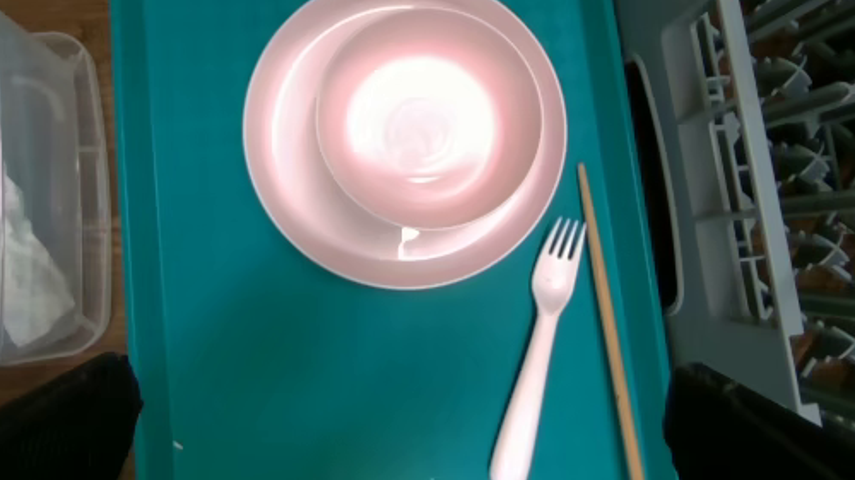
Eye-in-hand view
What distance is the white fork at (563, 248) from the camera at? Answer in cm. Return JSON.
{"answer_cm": 32.9}
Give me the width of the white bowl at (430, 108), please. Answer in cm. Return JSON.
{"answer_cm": 12.9}
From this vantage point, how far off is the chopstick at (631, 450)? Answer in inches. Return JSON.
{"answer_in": 12.1}
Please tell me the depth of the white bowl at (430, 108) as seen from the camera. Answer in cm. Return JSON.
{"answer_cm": 33.1}
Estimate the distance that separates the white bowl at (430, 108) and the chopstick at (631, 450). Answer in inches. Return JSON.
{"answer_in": 8.8}
